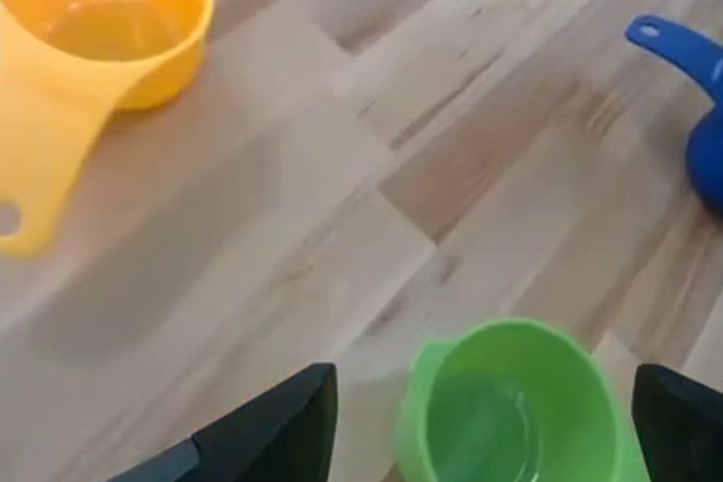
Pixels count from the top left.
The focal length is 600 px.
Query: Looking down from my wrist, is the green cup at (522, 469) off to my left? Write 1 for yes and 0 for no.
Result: 0
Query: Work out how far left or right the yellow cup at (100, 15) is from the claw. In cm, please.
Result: Left by 14.8 cm.
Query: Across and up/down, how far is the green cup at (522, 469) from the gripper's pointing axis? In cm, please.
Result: Right by 2.5 cm, then down by 10.2 cm.
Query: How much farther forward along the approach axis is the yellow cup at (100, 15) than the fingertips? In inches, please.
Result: Around 6.5 in.
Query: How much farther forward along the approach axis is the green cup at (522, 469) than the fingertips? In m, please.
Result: Around 0.114 m.
